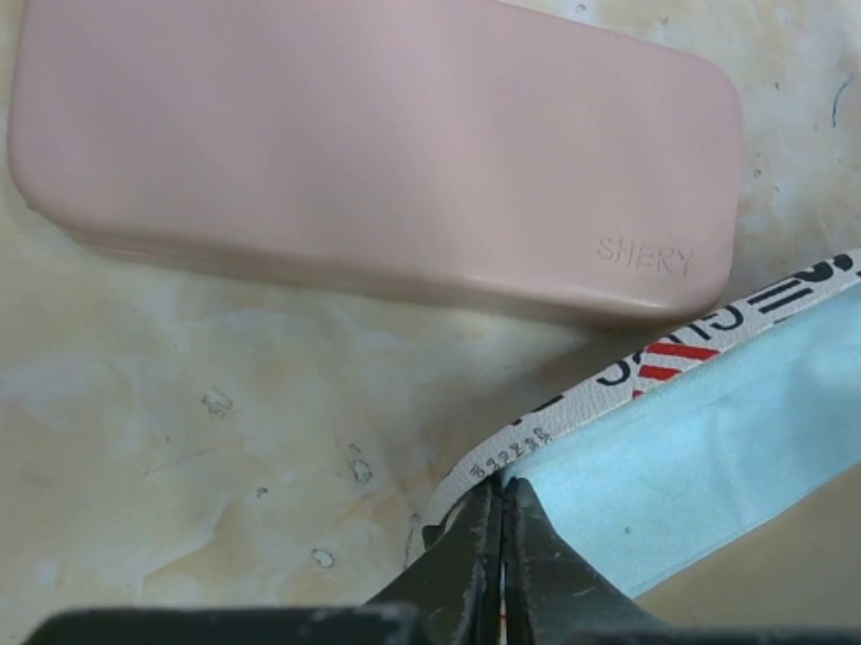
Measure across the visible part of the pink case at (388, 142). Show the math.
Real span ≈ 16.0 cm
Edges: (14, 100), (737, 182)
Apparent span = √((737 − 14)² + (182 − 100)²) = 728 px
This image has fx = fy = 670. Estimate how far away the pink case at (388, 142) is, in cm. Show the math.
Depth = focal length × real span ÷ apparent span = 670 × 16.0 ÷ 728 = 14.7 cm
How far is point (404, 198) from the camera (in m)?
0.147
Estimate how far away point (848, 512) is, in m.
0.188
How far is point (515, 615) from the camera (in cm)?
7.8
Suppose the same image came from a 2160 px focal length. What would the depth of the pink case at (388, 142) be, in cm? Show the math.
Depth = focal length × real span ÷ apparent span = 2160 × 16.0 ÷ 728 = 47.5 cm
